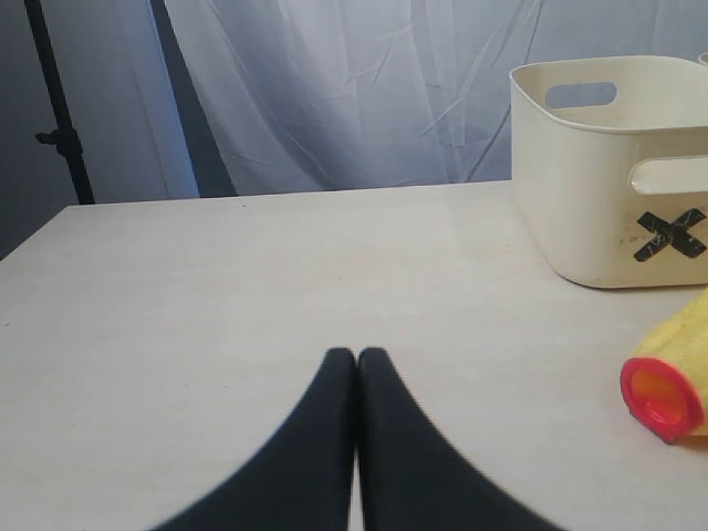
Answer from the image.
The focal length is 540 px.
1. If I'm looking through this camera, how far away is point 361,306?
Approximately 0.471 m.
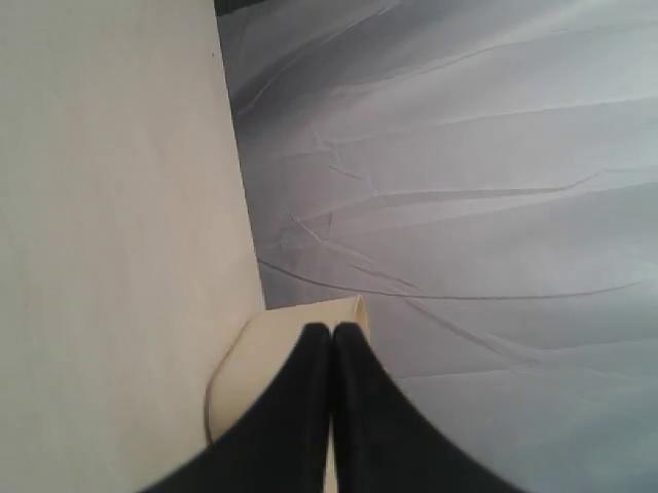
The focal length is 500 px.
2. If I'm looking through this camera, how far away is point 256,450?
Approximately 0.067 m.
